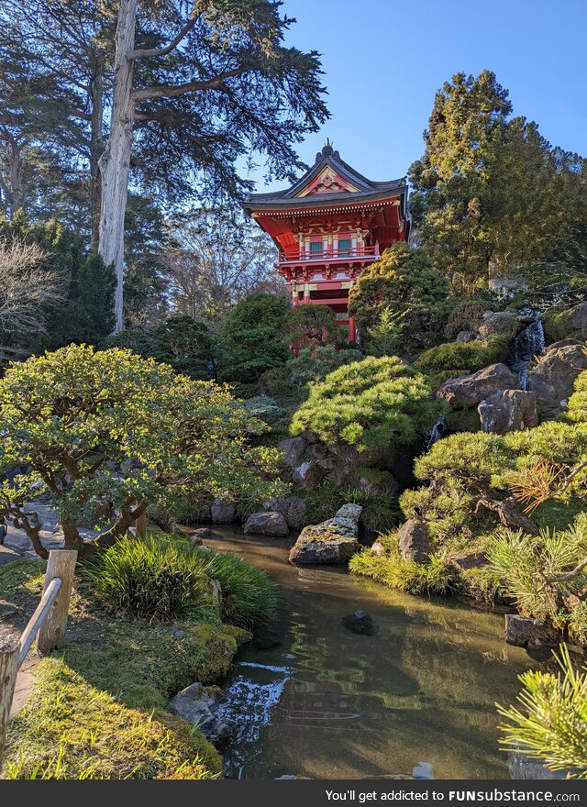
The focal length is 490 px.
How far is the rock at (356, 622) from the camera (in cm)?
502.0
